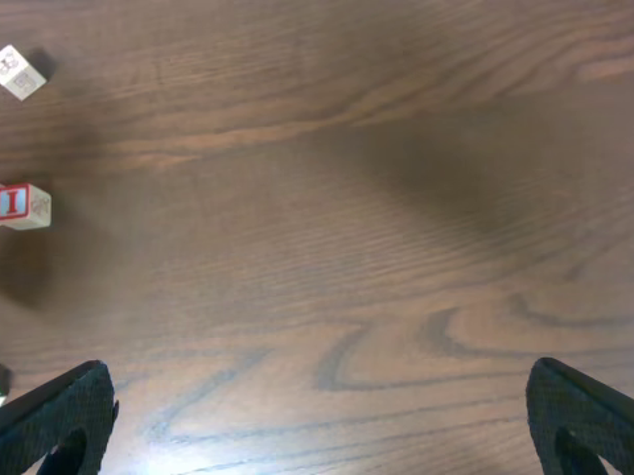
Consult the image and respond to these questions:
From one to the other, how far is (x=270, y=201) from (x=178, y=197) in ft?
0.270

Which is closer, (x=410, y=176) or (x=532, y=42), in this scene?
(x=410, y=176)

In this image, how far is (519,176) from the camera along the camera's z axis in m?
0.387

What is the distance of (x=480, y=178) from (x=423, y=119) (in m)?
0.076

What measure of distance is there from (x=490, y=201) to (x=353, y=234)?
127 mm

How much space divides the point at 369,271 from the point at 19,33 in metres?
0.422

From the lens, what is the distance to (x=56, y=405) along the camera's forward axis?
0.078 metres

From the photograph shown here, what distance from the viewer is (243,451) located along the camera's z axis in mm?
335

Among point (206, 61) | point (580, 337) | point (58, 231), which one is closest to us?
point (580, 337)

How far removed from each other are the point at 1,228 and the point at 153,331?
0.560 ft

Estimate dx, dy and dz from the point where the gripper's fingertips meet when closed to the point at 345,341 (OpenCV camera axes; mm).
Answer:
(24, 51, 260)

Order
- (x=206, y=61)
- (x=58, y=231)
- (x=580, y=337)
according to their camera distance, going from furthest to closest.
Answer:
1. (x=206, y=61)
2. (x=58, y=231)
3. (x=580, y=337)

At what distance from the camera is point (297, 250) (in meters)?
0.373

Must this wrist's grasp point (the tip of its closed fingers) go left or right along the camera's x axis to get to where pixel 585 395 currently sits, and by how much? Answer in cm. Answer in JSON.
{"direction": "right", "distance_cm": 4.7}

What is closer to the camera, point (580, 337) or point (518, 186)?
point (580, 337)

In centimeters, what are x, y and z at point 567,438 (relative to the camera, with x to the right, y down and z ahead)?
(4.6, 3.7, 7.8)

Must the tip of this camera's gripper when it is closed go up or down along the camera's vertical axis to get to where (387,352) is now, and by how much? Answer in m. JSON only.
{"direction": "down", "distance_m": 0.060}

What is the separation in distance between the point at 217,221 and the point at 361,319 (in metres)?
0.152

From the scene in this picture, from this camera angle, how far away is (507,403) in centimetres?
34.3

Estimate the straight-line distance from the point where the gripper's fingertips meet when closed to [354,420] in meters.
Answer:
0.271

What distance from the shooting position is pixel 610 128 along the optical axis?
15.64 inches

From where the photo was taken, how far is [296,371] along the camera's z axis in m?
0.349

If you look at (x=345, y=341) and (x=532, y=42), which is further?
(x=532, y=42)

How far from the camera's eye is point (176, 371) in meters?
0.350

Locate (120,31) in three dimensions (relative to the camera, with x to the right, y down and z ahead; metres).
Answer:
(-0.197, -0.208, 0.426)

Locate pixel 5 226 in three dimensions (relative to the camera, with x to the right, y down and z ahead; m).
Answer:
(-0.266, -0.010, 0.362)

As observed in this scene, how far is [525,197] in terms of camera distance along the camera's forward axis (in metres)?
0.383
